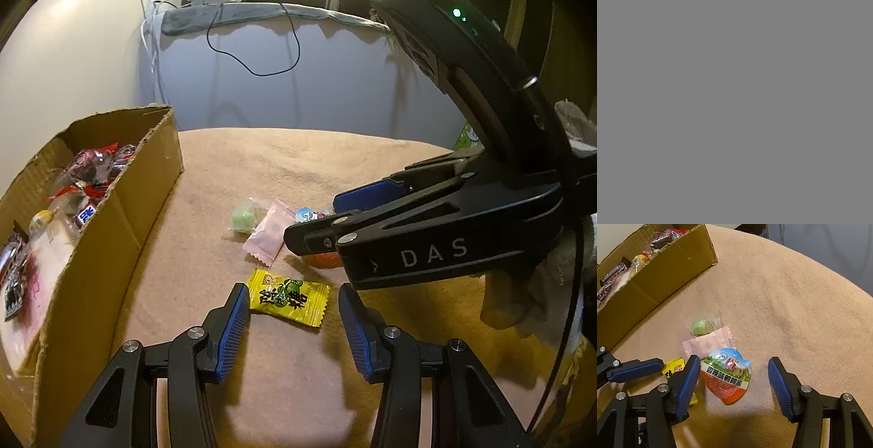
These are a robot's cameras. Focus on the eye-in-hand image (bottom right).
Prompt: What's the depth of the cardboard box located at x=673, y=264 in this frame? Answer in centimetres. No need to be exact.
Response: 15

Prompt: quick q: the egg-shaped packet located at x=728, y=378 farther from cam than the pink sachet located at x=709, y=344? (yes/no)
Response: no

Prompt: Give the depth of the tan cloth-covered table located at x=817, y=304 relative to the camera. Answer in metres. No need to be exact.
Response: 0.14

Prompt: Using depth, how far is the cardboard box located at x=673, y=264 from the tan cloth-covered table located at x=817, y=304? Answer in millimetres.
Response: 163

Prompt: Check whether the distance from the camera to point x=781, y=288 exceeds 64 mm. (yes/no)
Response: yes

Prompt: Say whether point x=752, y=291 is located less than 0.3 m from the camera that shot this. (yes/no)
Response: yes

